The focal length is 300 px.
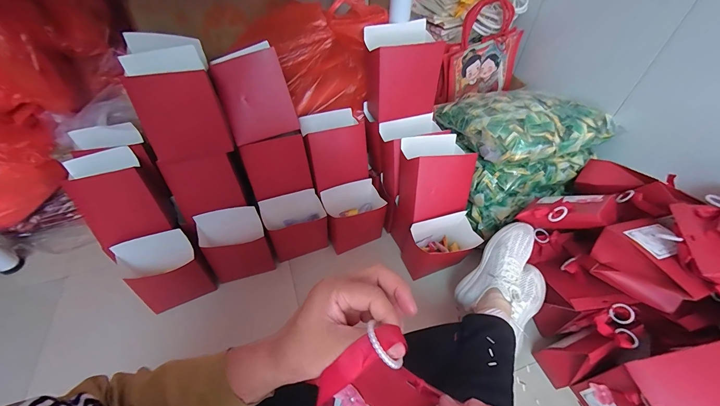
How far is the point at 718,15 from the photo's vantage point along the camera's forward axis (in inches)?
24.00

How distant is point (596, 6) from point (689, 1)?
0.223 meters

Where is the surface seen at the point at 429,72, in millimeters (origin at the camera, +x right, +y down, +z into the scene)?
(157, -296, 693)

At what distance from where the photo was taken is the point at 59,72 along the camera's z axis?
0.841 metres

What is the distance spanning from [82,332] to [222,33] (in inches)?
39.45

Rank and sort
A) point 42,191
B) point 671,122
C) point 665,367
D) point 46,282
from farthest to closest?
point 46,282 > point 42,191 > point 671,122 > point 665,367

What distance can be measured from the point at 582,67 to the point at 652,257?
1.914 ft

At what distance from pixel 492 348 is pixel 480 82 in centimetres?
82.3

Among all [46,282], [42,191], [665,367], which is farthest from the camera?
[46,282]

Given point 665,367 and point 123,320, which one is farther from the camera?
point 123,320

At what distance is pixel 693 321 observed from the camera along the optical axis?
0.592 m

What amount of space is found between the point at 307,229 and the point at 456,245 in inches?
16.65

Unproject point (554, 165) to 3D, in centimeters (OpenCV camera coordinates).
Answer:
(50.6, -9.8, 79.3)

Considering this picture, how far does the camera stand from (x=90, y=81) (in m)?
0.816

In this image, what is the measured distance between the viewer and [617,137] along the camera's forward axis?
79.4cm

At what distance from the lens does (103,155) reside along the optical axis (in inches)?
27.46

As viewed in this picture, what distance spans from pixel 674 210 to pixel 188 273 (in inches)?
40.69

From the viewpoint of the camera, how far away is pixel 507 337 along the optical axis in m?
0.544

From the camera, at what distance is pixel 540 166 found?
791 mm

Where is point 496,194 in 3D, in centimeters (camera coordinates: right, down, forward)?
(35.2, -2.2, 78.2)

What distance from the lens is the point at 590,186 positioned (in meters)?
0.764

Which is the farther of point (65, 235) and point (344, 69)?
point (65, 235)

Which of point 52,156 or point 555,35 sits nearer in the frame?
point 52,156
